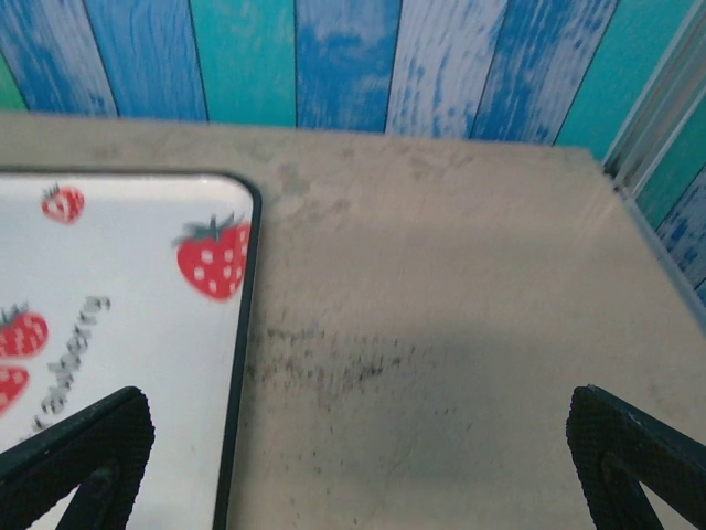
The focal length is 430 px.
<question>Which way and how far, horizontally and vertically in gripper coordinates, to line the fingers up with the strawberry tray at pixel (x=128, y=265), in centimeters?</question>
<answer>Move the gripper 16.4 cm left and 7.0 cm down.</answer>
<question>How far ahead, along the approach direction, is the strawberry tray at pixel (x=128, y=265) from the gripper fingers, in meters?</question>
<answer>0.197 m more.</answer>
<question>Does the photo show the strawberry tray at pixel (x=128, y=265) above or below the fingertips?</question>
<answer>In the photo, the strawberry tray at pixel (x=128, y=265) is above the fingertips.</answer>
